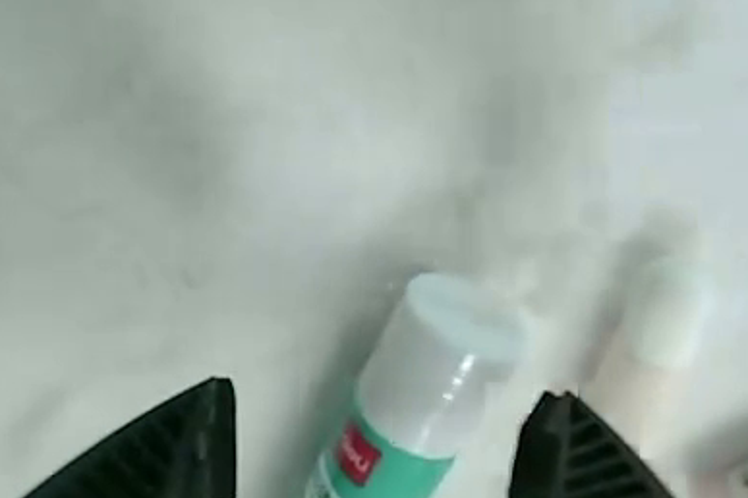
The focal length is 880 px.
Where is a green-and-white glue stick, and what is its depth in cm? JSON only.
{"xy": [395, 444], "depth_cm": 14.6}
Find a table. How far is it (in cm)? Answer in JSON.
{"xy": [39, 116], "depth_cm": 14.3}
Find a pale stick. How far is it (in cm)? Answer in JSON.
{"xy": [656, 319], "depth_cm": 15.0}
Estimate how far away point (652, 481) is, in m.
0.11
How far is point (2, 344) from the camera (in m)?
0.17
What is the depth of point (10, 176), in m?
0.15
